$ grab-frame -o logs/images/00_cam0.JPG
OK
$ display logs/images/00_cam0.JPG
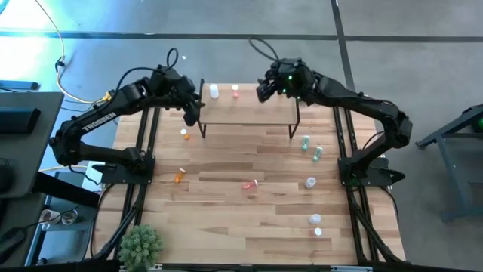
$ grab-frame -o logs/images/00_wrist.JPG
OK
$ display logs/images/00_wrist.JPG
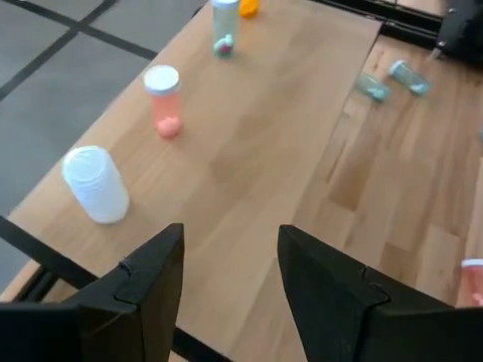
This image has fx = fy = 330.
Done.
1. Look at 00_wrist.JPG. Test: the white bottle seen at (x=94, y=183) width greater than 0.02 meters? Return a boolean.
True
